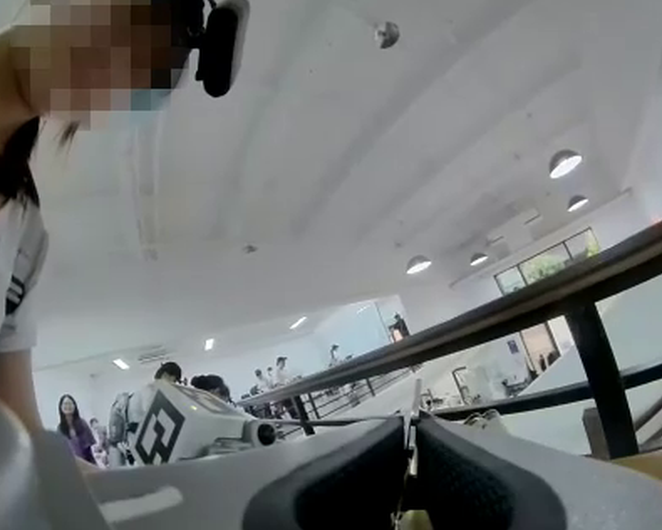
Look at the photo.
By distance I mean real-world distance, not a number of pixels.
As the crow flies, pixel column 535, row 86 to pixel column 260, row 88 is 3.4 meters.
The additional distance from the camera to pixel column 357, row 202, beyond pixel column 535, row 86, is 2.0 meters.
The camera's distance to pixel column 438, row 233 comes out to 5.3 meters.
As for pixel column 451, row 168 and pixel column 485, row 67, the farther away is pixel column 451, row 168.
